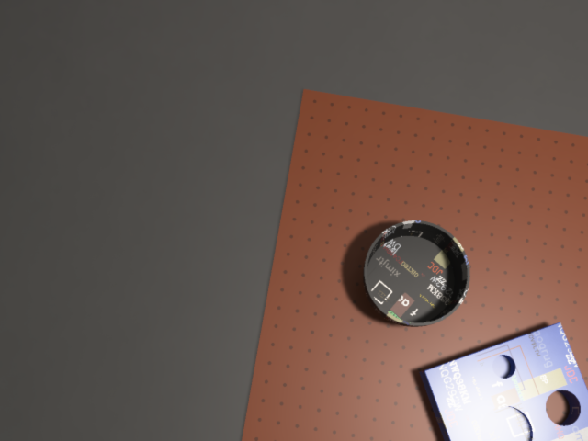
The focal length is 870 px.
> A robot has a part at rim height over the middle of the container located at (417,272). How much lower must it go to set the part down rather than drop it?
about 4.0 cm
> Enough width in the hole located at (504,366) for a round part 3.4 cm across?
no
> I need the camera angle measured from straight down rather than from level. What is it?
about 12°
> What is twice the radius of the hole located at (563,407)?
about 2.9 cm
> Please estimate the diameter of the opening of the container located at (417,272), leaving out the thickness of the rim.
about 8.4 cm
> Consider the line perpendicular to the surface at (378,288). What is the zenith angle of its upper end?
about 0°
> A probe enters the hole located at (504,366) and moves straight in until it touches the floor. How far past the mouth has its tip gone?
about 1.5 cm
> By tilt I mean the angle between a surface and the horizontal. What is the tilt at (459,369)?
about 0°
